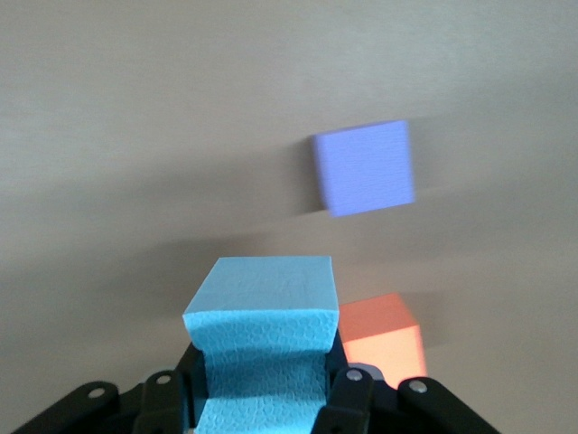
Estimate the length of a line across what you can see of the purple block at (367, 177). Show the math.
Actual size: about 6.0 cm
Edge pixels: (358, 128), (373, 209)
Size in pixels = sqrt((373 - 358)^2 + (209 - 128)^2) = 82 px
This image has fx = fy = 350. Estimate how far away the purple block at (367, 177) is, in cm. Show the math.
Distance = focal length * actual size / size in pixels = 350 * 6.0 / 82 = 25.6 cm
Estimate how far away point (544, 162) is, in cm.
31.0
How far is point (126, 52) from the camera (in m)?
0.277
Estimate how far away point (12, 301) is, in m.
0.333
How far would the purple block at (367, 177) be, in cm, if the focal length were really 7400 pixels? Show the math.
Distance = focal length * actual size / size in pixels = 7400 * 6.0 / 82 = 541.5 cm
